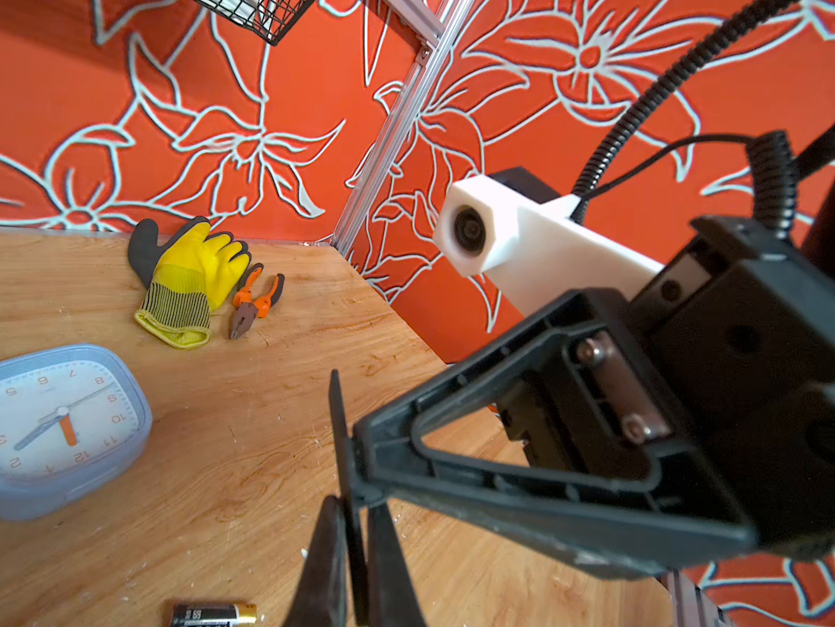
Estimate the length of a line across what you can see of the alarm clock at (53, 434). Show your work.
Real size ≈ 9.4 cm
Opposite edges: (17, 357), (82, 496)
Size in pixels = √((82 − 17)² + (496 − 357)²) = 153 px
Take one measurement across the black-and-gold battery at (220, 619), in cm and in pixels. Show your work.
Real size ≈ 4.9 cm
Opposite edges: (170, 619), (255, 619)
Size in pixels = 255 − 170 = 85 px
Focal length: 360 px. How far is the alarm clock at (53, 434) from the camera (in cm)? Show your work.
Depth = focal length × real size / size in pixels = 360 × 9.4 / 153 = 22.1 cm
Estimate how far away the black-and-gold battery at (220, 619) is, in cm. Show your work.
Depth = focal length × real size / size in pixels = 360 × 4.9 / 85 = 20.8 cm
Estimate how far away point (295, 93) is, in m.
0.531
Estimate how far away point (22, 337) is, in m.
0.294
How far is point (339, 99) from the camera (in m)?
0.590
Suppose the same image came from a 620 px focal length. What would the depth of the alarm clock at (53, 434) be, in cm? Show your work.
Depth = focal length × real size / size in pixels = 620 × 9.4 / 153 = 38.1 cm
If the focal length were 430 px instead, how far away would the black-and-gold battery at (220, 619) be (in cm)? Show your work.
Depth = focal length × real size / size in pixels = 430 × 4.9 / 85 = 24.8 cm
